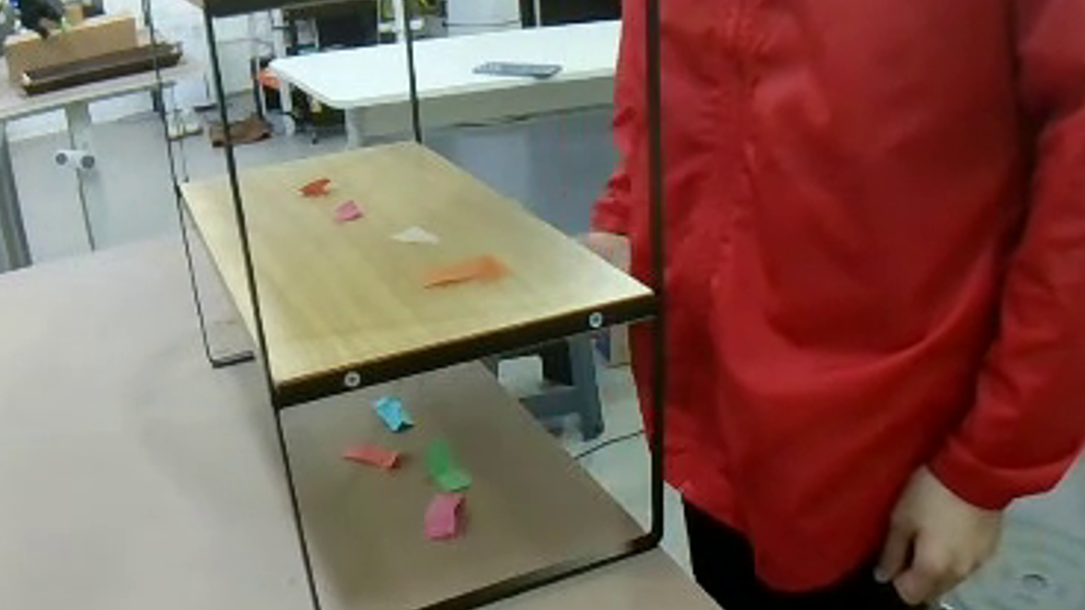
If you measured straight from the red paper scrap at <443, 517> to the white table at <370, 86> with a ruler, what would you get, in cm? 165.2 centimetres
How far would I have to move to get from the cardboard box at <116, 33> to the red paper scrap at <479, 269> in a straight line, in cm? 221.5 centimetres
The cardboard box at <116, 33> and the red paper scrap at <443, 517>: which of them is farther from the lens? The cardboard box
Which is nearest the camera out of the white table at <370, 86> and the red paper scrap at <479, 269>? The red paper scrap
